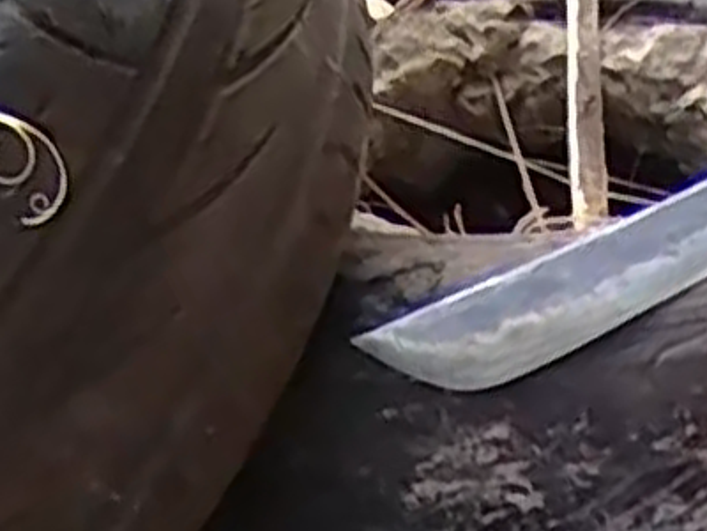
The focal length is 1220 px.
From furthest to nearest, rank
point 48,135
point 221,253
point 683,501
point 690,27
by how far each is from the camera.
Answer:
1. point 690,27
2. point 683,501
3. point 221,253
4. point 48,135

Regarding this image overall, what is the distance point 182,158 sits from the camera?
0.406m

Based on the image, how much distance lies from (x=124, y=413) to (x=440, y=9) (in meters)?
0.546

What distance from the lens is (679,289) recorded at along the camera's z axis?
1.553 feet

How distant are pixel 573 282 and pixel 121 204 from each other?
0.603ft

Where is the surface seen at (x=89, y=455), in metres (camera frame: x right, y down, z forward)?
(-0.083, 0.059, 0.390)

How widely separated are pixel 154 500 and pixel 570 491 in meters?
0.162

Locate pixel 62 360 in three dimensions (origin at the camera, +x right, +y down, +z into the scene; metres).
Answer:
(-0.088, 0.029, 0.377)

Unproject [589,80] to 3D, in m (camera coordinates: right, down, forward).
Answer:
(0.161, -0.126, 0.818)

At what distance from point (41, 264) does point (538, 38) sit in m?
0.572

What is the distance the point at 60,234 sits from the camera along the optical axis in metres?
0.372

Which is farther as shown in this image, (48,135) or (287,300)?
(287,300)

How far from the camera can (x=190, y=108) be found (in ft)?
1.347

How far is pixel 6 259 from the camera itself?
1.190ft

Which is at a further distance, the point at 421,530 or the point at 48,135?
the point at 421,530

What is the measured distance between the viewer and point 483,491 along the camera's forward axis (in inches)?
18.88

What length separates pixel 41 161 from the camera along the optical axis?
0.358m

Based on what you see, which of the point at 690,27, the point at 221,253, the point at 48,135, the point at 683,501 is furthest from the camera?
the point at 690,27

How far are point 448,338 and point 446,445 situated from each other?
4.3 cm

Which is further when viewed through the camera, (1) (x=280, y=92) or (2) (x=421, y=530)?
(2) (x=421, y=530)

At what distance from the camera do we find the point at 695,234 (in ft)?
1.598

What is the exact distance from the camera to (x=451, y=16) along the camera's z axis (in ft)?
2.848

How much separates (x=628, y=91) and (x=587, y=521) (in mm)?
416
